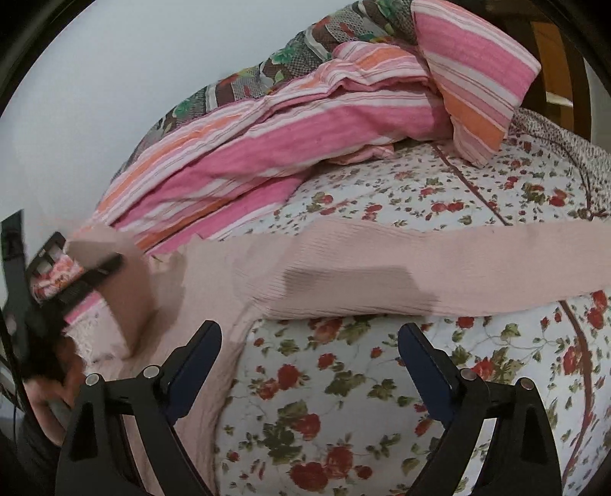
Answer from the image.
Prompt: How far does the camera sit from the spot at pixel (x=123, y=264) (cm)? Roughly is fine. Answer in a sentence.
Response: The spot at pixel (x=123, y=264) lies at roughly 20 centimetres from the camera.

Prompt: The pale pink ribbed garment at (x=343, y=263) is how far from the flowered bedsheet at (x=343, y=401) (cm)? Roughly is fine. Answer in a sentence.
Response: As the crow flies, the flowered bedsheet at (x=343, y=401) to the pale pink ribbed garment at (x=343, y=263) is 12 centimetres.

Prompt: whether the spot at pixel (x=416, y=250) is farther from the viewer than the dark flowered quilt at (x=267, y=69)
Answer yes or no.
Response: No.

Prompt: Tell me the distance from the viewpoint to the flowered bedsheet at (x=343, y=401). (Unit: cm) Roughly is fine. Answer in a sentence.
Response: The flowered bedsheet at (x=343, y=401) is at a depth of 12 centimetres.

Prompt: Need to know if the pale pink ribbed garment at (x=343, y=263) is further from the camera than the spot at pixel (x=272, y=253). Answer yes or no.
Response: No.

